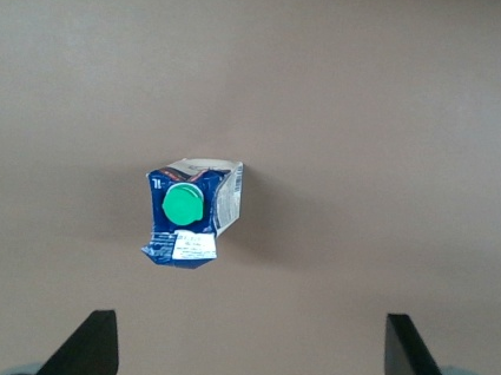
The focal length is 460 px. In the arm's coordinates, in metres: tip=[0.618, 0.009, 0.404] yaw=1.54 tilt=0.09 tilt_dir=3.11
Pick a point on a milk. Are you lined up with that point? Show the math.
Milk: pixel (190, 210)
Where the gripper would land: (274, 197)
Gap right in the picture ≈ -0.063 m
Gap up in the picture ≈ 0.013 m, ignoring height (the point only appears below the landing spot because of the viewpoint)
Picture right, in the arm's axes = (cos(yaw), sin(yaw)) = (cos(1.54), sin(1.54)) = (0.031, 1.000)
Picture up, in the arm's axes = (-sin(yaw), cos(yaw)) = (-1.000, 0.031)
Move = gap right * picture right + gap up * picture up = -0.063 * (0.031, 1.000) + 0.013 * (-1.000, 0.031) = (-0.015, -0.063) m
Target = tip + move = (0.618, 0.009) + (-0.015, -0.063) = (0.603, -0.054) m
Distance to move = sqrt((-0.015)^2 + (-0.063)^2) = 0.065 m
Lined up (within 0.02 m)? 0.065 >= 0.02, so no
